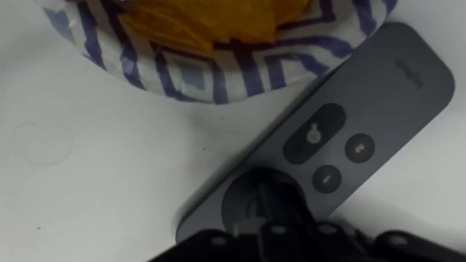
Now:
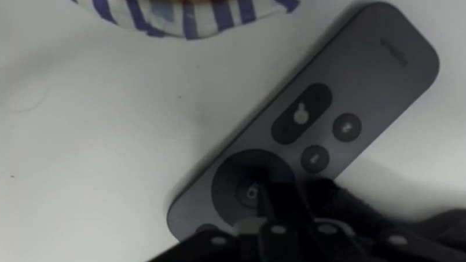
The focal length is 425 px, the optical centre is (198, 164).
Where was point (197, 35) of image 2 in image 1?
[227, 100]
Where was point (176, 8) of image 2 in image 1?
[207, 76]
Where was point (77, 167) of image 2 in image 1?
[102, 217]
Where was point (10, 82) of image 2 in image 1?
[35, 136]
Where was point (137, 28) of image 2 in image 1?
[167, 94]
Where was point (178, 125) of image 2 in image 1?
[202, 176]
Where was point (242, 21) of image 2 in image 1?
[272, 87]
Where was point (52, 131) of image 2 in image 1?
[78, 183]
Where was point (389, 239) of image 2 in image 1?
on the gripper
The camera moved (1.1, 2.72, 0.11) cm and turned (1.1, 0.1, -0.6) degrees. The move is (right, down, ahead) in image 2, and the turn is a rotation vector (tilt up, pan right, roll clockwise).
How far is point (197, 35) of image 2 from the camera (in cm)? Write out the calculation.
In image 1: (227, 100)
Lens distortion: small
Corrected for the turn = (227, 100) rotated by (-1.1, -0.1, 0.6) degrees = (227, 109)
Disparity in y = 109 - 35 = 74 px
Pixels from centre = 109 - 164 = -55 px
Depth = (focal length * move down - pixels from centre * move ahead) / disparity = (425 * 2.72 - (-55) * 0.11) / 74 = (1156 - (-6.05)) / 74 = 1162.05 / 74 = 15.7 cm
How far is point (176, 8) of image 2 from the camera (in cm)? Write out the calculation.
In image 1: (207, 76)
Lens distortion: small
Corrected for the turn = (207, 76) rotated by (-1.1, -0.1, 0.6) degrees = (207, 85)
Disparity in y = 85 - 8 = 77 px
Pixels from centre = 85 - 164 = -79 px
Depth = (focal length * move down - pixels from centre * move ahead) / disparity = (425 * 2.72 - (-79) * 0.11) / 77 = (1156 - (-8.69)) / 77 = 1164.69 / 77 = 15.1 cm
